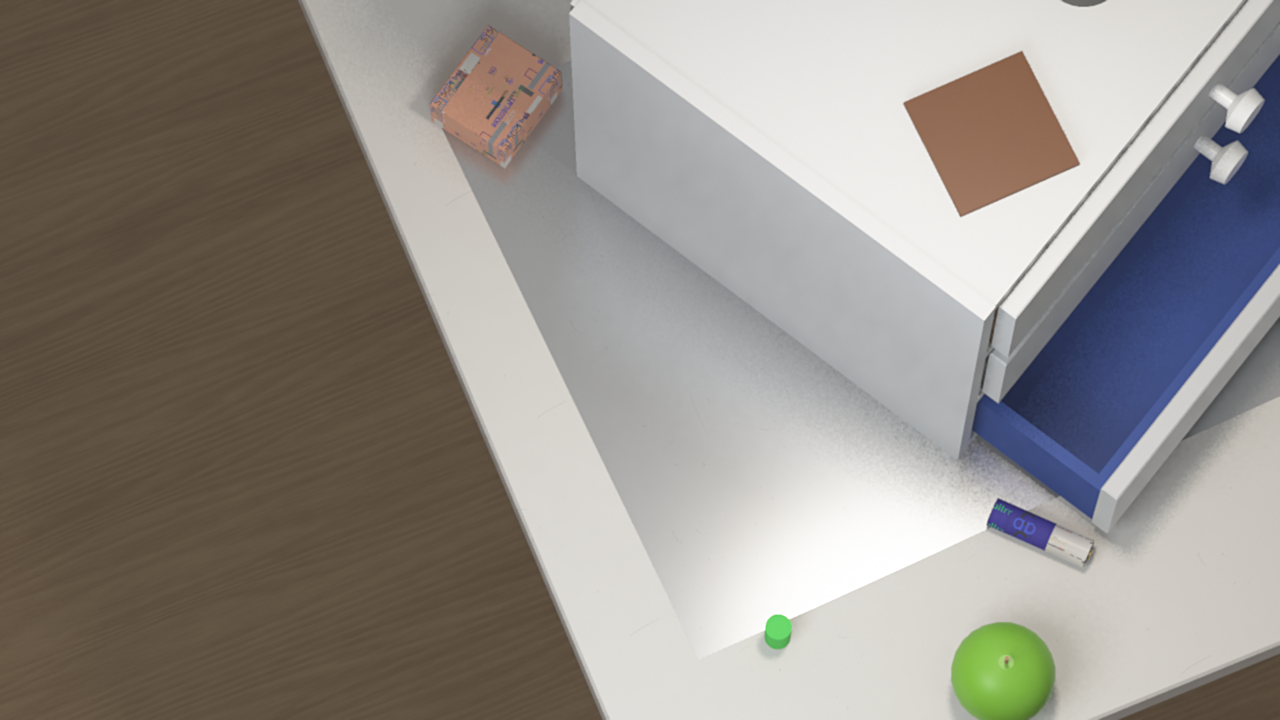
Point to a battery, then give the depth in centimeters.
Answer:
(1040, 532), 318.7 centimeters

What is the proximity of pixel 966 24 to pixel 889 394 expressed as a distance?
0.962 feet

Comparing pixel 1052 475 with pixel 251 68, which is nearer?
pixel 1052 475

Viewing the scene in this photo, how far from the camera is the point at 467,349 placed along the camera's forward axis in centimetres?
324.3

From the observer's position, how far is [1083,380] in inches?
126.81

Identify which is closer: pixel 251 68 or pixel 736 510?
pixel 736 510

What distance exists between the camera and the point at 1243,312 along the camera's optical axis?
3.156 meters

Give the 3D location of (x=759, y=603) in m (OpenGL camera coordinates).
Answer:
(0.073, -0.149, -3.193)

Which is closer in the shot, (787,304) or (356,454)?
(787,304)

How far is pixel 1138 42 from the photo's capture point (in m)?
3.003

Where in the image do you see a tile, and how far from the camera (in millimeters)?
(991,134), 2981 millimeters

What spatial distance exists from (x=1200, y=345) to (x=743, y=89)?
0.398 m

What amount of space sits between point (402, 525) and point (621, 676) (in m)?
0.845

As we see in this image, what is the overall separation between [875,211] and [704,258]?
0.279 metres

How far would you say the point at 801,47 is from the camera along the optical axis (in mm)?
3003

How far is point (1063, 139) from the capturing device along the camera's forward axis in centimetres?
298.0

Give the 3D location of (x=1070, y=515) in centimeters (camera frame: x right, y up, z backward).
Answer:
(26.5, -9.6, -320.9)

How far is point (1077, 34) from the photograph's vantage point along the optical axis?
3.004 meters

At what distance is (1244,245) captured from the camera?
324.7cm
